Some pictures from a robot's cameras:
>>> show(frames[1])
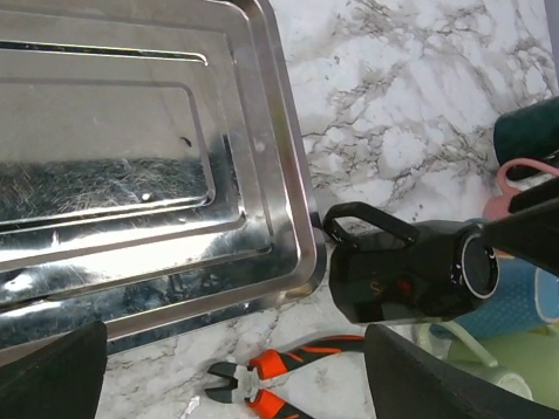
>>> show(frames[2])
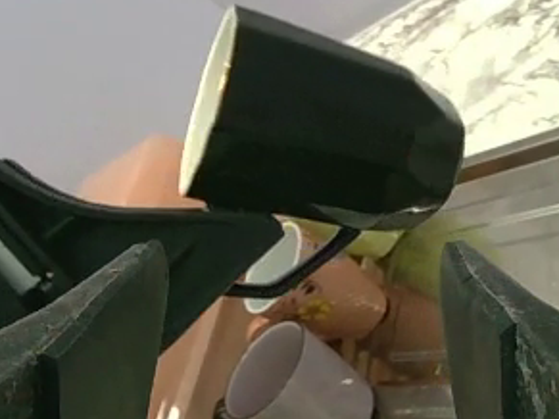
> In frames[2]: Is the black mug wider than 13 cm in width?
nope
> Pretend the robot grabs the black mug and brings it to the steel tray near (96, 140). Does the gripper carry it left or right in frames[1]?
left
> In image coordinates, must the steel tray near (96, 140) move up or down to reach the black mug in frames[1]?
down
